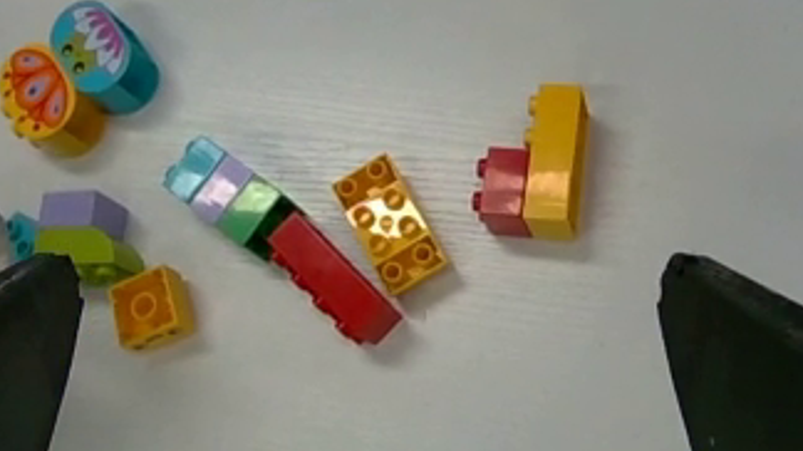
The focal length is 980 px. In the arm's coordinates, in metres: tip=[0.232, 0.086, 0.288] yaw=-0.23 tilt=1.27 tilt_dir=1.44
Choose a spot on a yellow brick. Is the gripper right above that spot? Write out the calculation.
Yellow brick: pixel (556, 140)
Where the gripper would land: (578, 445)
Error right in the picture ≈ 0.004 m
Error up in the picture ≈ 0.124 m
Picture right, in the arm's axes = (cos(yaw), sin(yaw)) = (cos(-0.23), sin(-0.23)) = (0.974, -0.228)
Picture up, in the arm's axes = (-sin(yaw), cos(yaw)) = (0.228, 0.974)
Move = error right * picture right + error up * picture up = 0.004 * (0.974, -0.228) + 0.124 * (0.228, 0.974) = (0.032, 0.120) m
Target = tip + move = (0.232, 0.086) + (0.032, 0.120) = (0.264, 0.206) m
Distance to move = sqrt(0.032^2 + 0.120^2) = 0.124 m
Lined up (within 0.02 m)? 0.124 >= 0.02, so no
